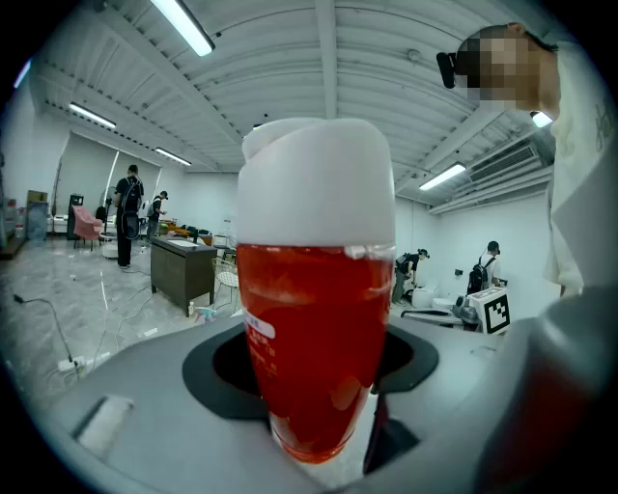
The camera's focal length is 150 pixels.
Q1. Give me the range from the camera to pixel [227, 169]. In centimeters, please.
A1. 387.1 cm

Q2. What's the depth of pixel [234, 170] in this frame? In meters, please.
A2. 3.858 m

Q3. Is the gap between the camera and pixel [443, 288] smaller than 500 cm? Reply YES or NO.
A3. YES

